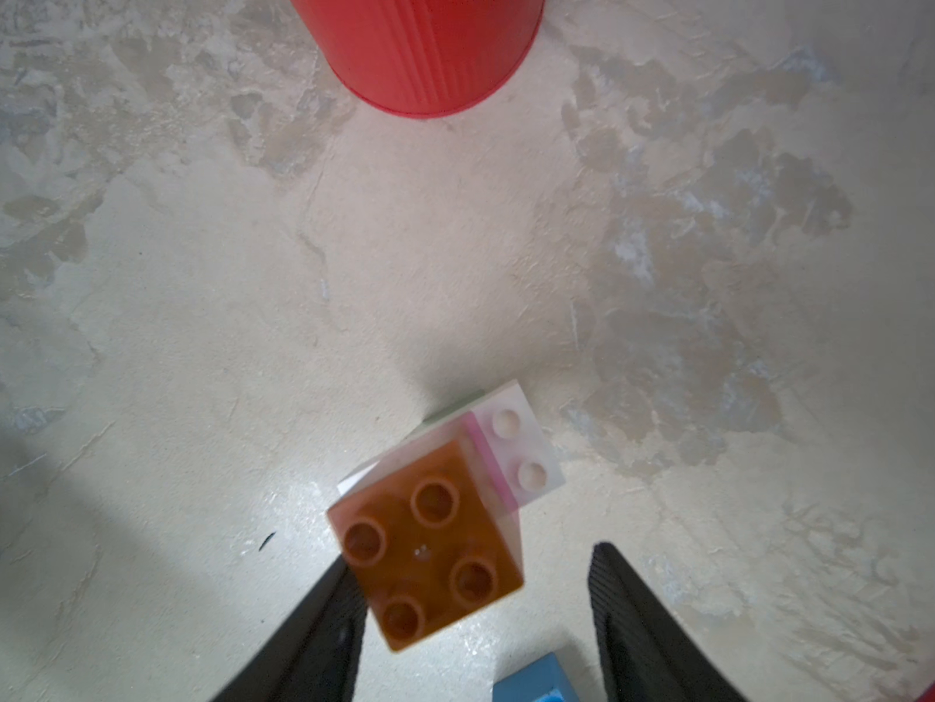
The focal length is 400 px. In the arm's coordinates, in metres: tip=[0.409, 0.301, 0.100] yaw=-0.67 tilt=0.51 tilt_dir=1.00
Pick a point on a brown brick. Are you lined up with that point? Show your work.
Brown brick: at (432, 562)
Where the gripper would land: (481, 573)
Gap right in the picture ≈ -0.011 m
Gap up in the picture ≈ 0.007 m
Picture right, in the arm's axes = (cos(yaw), sin(yaw)) = (cos(-0.67), sin(-0.67)) = (0.784, -0.621)
Picture up, in the arm's axes = (-sin(yaw), cos(yaw)) = (0.621, 0.784)
Move = gap right * picture right + gap up * picture up = -0.011 * (0.784, -0.621) + 0.007 * (0.621, 0.784) = (-0.004, 0.012) m
Target = tip + move = (0.409, 0.301) + (-0.004, 0.012) = (0.405, 0.313) m
Distance to move = sqrt((-0.004)^2 + 0.012^2) = 0.013 m
Lined up (within 0.02 m)? 0.013 < 0.02, so yes
